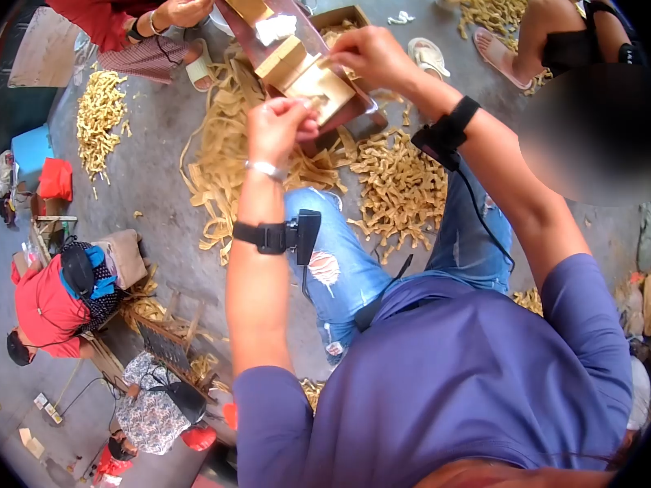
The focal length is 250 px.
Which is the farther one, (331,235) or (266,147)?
(331,235)

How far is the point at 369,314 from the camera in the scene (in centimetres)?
40.1

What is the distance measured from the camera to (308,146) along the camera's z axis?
0.673m

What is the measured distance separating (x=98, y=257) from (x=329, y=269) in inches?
45.35

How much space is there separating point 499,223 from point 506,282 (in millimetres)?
140

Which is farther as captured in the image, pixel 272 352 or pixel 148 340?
pixel 148 340

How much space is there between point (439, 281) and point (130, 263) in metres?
1.257

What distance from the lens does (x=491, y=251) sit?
0.346 metres

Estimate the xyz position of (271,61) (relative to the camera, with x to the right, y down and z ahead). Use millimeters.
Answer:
(-68, -238, 257)

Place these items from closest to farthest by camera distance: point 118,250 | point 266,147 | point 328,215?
point 266,147, point 328,215, point 118,250

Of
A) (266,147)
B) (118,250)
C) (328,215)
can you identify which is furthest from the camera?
(118,250)

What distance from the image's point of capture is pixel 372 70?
228 mm

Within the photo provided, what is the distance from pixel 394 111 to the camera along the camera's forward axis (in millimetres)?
665

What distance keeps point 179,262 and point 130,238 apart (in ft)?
0.953

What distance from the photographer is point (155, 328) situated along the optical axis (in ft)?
2.791

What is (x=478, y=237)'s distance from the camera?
346mm

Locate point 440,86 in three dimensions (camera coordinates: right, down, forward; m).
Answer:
(0.127, -0.171, 0.212)

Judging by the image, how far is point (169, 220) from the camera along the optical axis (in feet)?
3.245

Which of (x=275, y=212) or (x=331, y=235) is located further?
(x=331, y=235)

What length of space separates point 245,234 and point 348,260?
6.78 inches

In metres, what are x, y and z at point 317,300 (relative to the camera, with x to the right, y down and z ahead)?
(-0.013, 0.098, 0.423)

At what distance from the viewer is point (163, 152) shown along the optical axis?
2.872ft

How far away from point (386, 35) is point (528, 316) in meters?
0.338
